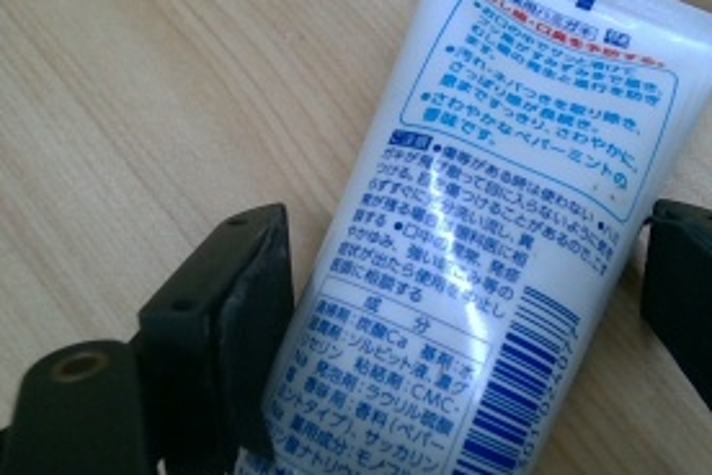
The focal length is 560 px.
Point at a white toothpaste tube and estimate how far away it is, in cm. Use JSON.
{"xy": [558, 70], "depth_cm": 9.8}
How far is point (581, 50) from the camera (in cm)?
10.0
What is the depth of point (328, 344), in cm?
8.2
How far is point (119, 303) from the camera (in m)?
0.109
